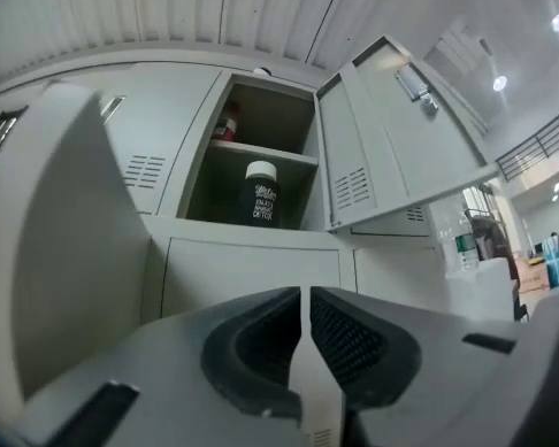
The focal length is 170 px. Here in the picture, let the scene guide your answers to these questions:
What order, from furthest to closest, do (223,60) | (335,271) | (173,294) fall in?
(223,60)
(335,271)
(173,294)

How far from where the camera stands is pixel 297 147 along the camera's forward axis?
608 mm

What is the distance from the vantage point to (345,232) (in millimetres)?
297

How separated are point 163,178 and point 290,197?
1.152 feet

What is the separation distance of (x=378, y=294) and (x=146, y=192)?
41.9cm

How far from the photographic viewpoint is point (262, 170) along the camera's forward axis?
1.113 feet

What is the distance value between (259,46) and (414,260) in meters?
1.694

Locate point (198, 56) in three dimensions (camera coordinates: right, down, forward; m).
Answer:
(-0.649, -1.190, 0.894)

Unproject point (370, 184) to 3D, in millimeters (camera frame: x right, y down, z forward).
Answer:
(141, -59, 240)

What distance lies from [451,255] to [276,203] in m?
0.602

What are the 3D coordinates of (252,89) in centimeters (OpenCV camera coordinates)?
(-8.9, -38.2, 41.2)

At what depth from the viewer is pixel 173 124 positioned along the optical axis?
0.938ft

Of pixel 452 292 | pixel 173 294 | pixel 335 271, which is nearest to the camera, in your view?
pixel 173 294

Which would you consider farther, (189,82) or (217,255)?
(189,82)

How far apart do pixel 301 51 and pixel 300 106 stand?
44.59 inches

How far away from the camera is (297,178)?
0.454 m

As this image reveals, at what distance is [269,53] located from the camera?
1.011m

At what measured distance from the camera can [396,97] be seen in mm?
208

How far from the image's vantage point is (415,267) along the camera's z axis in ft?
0.999

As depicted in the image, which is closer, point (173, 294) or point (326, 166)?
point (173, 294)

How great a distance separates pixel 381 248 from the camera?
301 mm

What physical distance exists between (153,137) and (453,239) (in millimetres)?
860

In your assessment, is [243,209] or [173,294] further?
[243,209]
